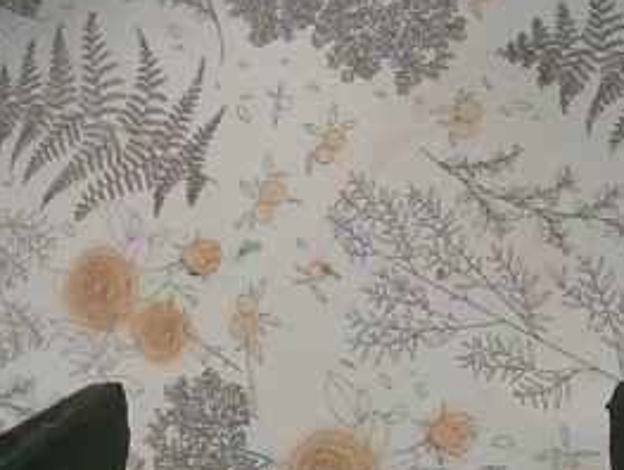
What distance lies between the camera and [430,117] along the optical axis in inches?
15.72

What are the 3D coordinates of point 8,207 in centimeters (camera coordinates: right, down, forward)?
(-15.3, -1.3, 48.2)

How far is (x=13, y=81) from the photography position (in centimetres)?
49.5

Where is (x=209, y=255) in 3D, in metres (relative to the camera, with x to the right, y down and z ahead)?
(-0.046, 0.010, 0.430)

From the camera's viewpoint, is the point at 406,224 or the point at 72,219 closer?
the point at 406,224

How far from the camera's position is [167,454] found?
0.42 meters

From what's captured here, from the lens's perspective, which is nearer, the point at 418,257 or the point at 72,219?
the point at 418,257

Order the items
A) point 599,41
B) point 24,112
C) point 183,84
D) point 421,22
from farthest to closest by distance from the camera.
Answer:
point 24,112 → point 183,84 → point 421,22 → point 599,41

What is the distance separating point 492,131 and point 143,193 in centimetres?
16.9

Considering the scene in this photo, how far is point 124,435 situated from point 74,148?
0.34m

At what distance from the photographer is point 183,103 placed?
451 millimetres

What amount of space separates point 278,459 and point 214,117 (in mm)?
160

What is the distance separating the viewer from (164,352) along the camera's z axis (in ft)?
1.41

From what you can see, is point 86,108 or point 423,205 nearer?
point 423,205

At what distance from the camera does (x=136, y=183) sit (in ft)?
1.49

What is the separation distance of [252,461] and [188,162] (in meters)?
0.14

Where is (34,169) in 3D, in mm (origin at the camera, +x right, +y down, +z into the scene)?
(-139, -32, 479)

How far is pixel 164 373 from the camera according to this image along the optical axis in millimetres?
428

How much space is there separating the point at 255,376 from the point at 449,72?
0.16m

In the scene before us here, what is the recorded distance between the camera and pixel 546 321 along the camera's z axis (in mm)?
363

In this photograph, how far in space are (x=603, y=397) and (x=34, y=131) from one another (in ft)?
1.01

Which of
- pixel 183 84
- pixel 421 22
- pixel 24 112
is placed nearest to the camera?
pixel 421 22

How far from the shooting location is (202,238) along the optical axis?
434 millimetres
